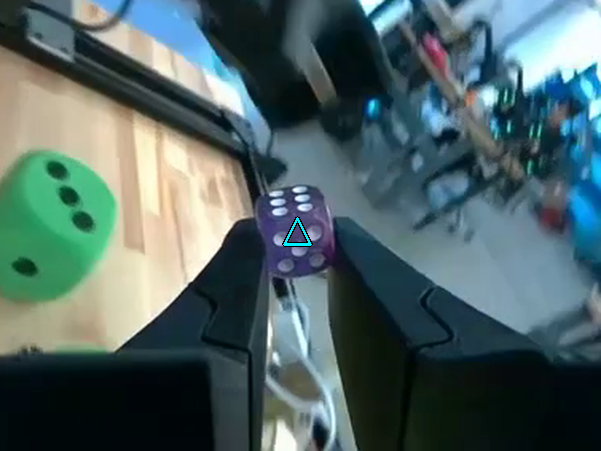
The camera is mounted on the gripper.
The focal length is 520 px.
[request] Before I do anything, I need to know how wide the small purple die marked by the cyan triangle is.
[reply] 0.5 inches
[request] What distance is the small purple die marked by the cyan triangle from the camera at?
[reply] 3.9 inches
